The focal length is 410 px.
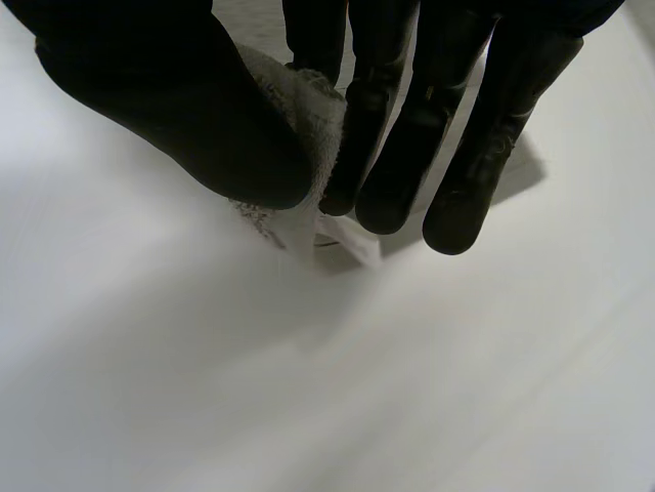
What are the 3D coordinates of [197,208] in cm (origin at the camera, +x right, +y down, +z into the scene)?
(-8.7, -2.3, 27.6)

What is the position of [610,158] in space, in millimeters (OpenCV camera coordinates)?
(320, -94, 445)

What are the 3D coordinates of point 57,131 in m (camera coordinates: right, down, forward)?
(-0.172, -0.072, 0.259)

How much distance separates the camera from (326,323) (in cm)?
28.5

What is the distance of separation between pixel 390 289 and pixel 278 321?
0.09 meters

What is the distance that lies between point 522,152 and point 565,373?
0.21 metres

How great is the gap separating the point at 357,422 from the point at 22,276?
0.23m

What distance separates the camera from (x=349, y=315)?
0.29m

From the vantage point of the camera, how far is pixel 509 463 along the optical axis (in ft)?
1.00

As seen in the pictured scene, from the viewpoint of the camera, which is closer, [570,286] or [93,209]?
[93,209]

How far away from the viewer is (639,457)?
0.34 m

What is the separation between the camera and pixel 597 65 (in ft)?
1.60

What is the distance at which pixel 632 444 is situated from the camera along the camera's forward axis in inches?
13.59

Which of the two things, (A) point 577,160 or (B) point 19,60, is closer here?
(B) point 19,60

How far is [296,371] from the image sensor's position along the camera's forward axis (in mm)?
270

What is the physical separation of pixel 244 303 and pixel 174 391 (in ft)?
0.22

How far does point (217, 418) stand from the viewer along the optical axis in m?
0.25

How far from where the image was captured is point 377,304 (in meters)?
0.30

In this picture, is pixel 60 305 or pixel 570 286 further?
pixel 570 286

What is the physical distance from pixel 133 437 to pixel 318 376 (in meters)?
0.12

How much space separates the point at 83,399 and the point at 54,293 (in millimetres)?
65
